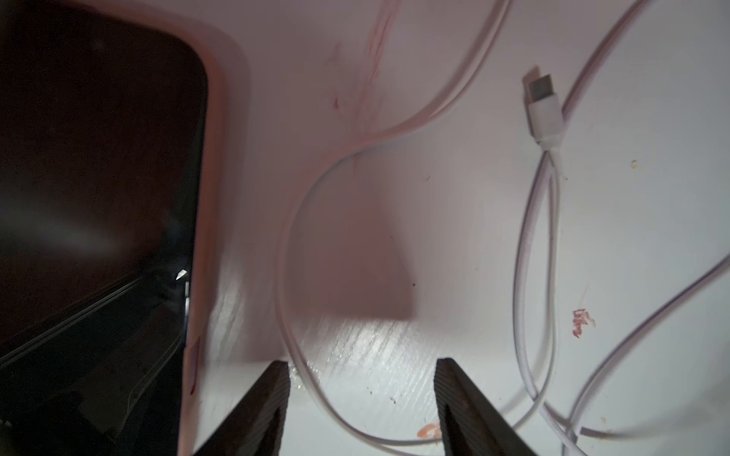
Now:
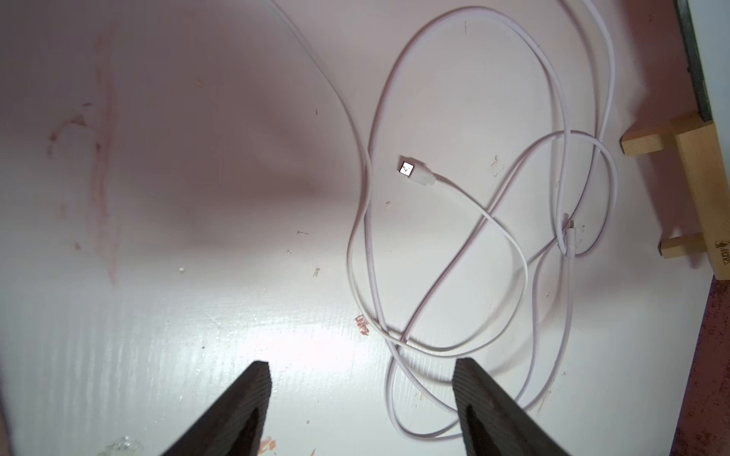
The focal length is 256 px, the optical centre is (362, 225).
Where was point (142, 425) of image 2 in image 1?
[326, 354]
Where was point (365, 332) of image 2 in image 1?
[577, 333]
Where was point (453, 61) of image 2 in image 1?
out of view
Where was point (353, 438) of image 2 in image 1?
out of view
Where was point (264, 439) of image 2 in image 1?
[432, 422]
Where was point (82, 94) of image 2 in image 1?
out of view
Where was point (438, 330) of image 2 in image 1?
[652, 363]
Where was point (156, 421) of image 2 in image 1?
[340, 355]
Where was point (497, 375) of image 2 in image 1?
[691, 448]
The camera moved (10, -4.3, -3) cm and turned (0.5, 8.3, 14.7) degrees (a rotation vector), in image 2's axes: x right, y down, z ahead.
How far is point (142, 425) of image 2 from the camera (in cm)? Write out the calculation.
In image 1: (326, 354)
Lens distortion: small, but non-square pixels can throw off triangulation
Depth by eye ~ 13.6 cm
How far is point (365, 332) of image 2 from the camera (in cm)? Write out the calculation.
In image 1: (577, 333)
Lens distortion: small
With the camera's turn undone = (577, 333) rotated by (-0.5, -8.3, -14.7) degrees = (539, 276)
Disparity in x = 539 - 365 = 174 px
Pixels from centre = 539 - 362 = 177 px
Depth = (focal length * move right - pixels from centre * move ahead) / disparity = (256 * 10 - 177 * (-3)) / 174 = (2560 - (-531)) / 174 = 3091 / 174 = 17.8 cm
